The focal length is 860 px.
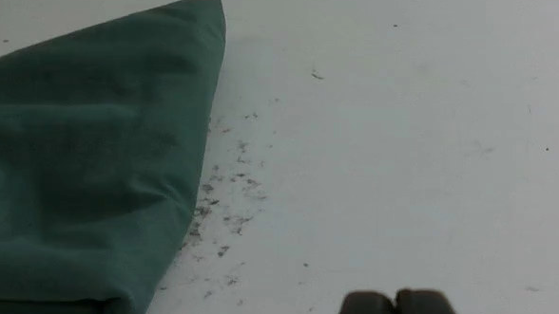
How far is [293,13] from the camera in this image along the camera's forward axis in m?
0.544

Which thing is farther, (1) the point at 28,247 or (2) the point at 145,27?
(2) the point at 145,27

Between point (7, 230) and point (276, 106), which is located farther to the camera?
point (276, 106)

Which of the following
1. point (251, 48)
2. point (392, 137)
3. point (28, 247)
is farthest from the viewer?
point (251, 48)

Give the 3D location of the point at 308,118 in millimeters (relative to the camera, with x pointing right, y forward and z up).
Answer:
(15, 442, 20)

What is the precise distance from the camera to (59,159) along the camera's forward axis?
1.288ft

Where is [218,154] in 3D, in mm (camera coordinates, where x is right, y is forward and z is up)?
(-30, 425, 1)

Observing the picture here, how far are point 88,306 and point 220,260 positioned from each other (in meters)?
0.055

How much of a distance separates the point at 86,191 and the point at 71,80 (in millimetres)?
83

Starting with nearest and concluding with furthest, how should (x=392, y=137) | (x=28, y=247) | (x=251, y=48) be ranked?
(x=28, y=247), (x=392, y=137), (x=251, y=48)

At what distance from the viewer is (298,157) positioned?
0.416 metres

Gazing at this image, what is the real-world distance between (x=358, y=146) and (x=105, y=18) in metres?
0.235

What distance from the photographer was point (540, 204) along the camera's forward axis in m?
0.367

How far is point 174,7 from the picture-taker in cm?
46.8

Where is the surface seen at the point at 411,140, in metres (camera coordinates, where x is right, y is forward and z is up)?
(0.064, 0.415, 0.008)

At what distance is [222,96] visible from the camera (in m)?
0.470

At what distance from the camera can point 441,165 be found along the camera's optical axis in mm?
397

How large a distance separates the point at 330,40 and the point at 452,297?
22.1 cm

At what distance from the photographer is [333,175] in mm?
399

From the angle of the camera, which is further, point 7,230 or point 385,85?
point 385,85

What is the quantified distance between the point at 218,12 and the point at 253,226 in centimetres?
15.6

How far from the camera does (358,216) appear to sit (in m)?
0.373
